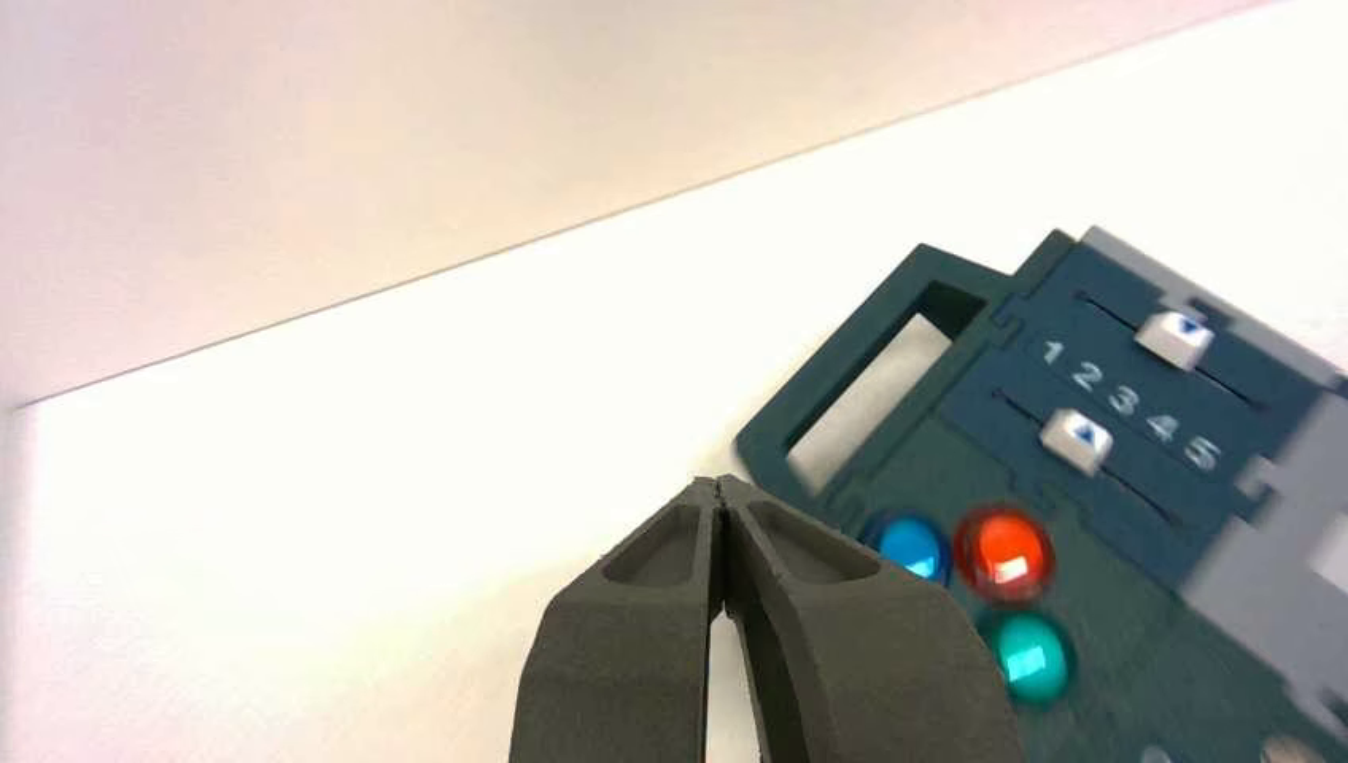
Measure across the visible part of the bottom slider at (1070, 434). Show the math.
Real span: about 2.4 cm
Edges: (1049, 421), (1105, 458)
Span in pixels = sqrt((1105 - 1049)^2 + (458 - 421)^2) = 67 px
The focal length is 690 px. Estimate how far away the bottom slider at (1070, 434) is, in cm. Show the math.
Distance from the camera = focal length * real span / span in pixels = 690 * 2.4 / 67 = 24.7 cm
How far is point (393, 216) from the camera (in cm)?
38.8
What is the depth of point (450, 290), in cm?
43.2
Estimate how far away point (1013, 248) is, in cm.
40.1
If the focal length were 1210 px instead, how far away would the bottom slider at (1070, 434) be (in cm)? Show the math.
Distance from the camera = focal length * real span / span in pixels = 1210 * 2.4 / 67 = 43.3 cm
